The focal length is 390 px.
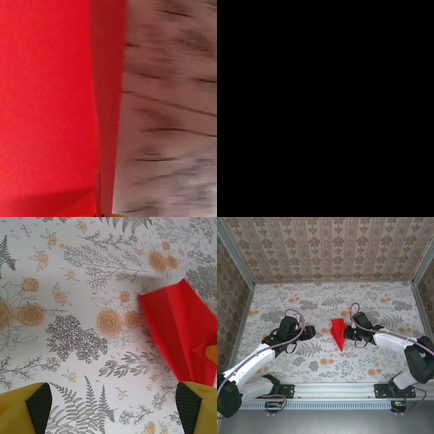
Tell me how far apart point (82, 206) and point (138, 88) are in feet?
0.182

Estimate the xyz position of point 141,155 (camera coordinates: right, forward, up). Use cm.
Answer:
(1.2, 15.3, -1.8)

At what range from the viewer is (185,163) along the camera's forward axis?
0.144 meters

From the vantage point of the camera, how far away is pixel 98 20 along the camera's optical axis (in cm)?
10.7

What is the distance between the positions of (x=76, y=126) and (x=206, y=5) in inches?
2.50

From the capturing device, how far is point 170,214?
14.9 centimetres

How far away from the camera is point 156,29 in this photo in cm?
14.5

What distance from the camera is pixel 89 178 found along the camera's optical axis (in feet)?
0.363

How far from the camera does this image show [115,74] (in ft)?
0.360

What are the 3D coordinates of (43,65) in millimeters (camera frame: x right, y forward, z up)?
(-18, 109, 12)

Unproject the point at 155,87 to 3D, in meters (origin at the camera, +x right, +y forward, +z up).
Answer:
(0.017, 0.147, 0.008)

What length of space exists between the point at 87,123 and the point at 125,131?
47 millimetres

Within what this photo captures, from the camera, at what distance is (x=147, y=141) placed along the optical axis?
0.151 m

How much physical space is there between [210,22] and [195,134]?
39 millimetres

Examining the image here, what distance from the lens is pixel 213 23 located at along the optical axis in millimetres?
134

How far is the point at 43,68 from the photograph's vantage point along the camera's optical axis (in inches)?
4.28
